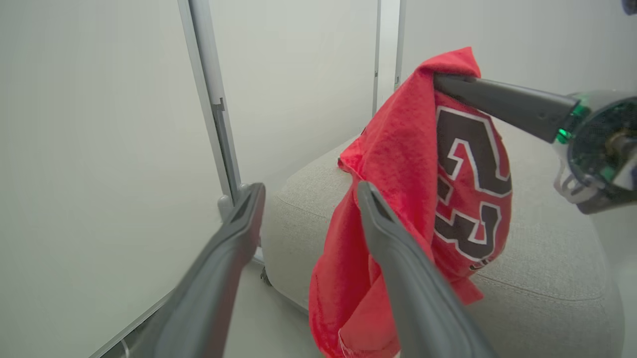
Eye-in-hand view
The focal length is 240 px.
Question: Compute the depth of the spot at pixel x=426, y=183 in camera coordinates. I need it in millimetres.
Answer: 156

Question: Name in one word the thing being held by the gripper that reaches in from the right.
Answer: Jersey

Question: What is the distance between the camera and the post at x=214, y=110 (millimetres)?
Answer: 633

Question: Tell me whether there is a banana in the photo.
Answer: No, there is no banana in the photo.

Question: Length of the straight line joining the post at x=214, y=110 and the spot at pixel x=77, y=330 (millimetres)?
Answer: 547

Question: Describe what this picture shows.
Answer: A robot's wrist camera sees a red garment with dark, white-outlined numbers hanging from another gripper in front of a rounded grey seat and pale panels.

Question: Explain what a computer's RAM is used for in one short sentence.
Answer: RAM temporarily stores the data and programs a computer is actively using.

